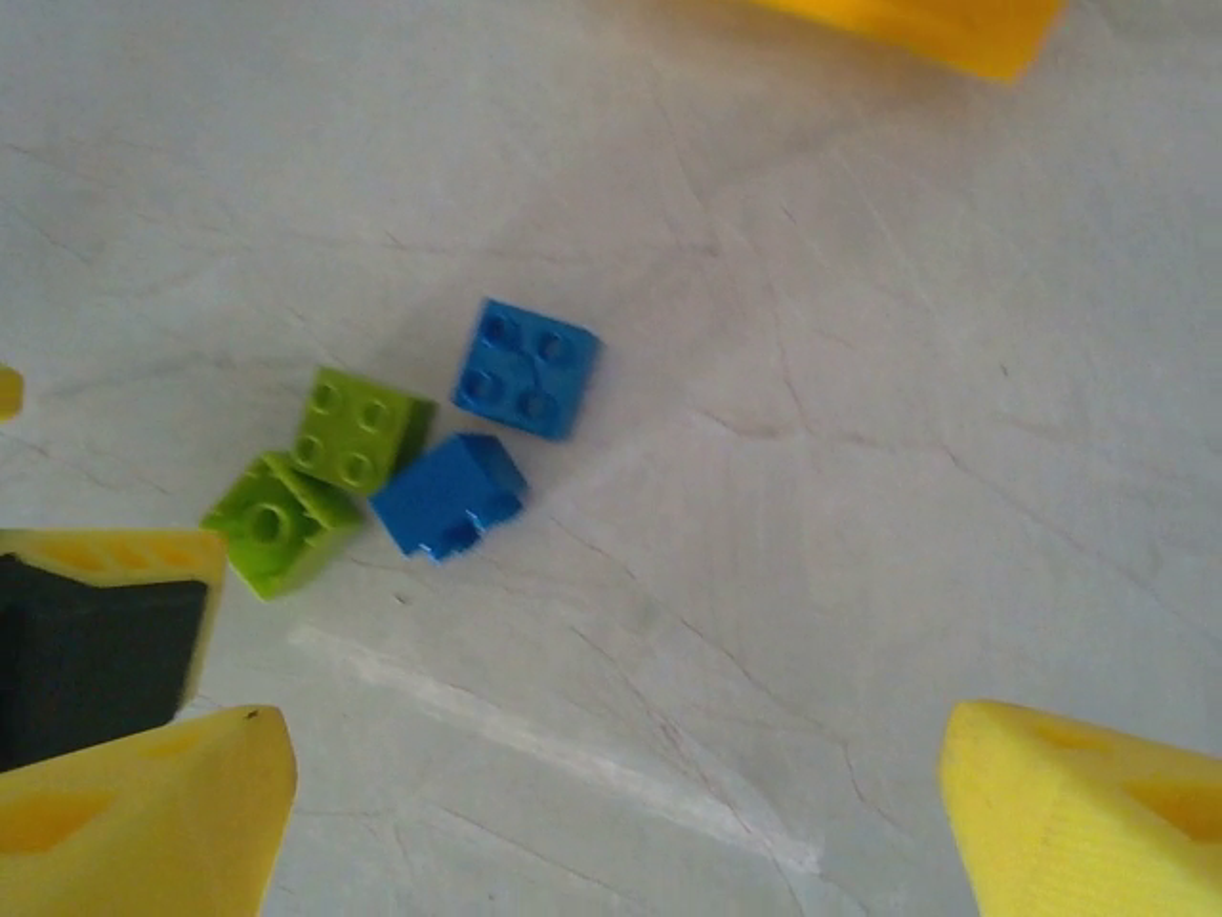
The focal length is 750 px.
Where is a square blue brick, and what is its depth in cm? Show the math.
Pixel: (527, 367)
Edge pixels: (469, 351), (583, 389)
Apparent size = sqrt((583 - 469)^2 + (389 - 351)^2) = 120 px
Actual size ≈ 3.3 cm
Depth = focal length * actual size / apparent size = 750 * 3.3 / 120 = 20.6 cm
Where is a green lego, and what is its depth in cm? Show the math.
Pixel: (363, 428)
Edge pixels: (344, 488), (378, 385)
Apparent size = sqrt((378 - 344)^2 + (488 - 385)^2) = 108 px
Actual size ≈ 3.1 cm
Depth = focal length * actual size / apparent size = 750 * 3.1 / 108 = 21.5 cm
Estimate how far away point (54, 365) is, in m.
0.26
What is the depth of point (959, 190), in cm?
20.1
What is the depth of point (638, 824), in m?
0.22
